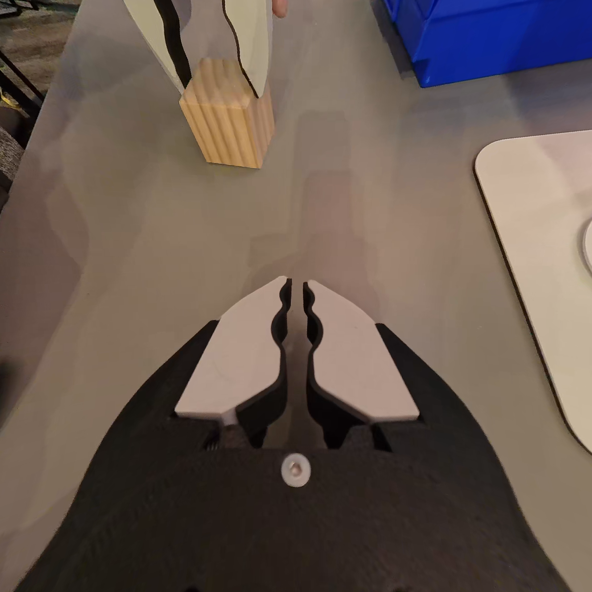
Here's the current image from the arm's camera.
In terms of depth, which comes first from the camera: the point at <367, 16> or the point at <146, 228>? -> The point at <146, 228>
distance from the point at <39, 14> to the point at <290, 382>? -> Approx. 357.4 centimetres
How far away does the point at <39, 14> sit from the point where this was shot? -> Approx. 197.8 centimetres
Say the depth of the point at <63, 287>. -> Approx. 19.3 centimetres
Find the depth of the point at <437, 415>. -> Approx. 6.5 centimetres
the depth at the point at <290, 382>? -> Approx. 15.5 centimetres
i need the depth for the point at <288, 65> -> Approx. 25.8 centimetres
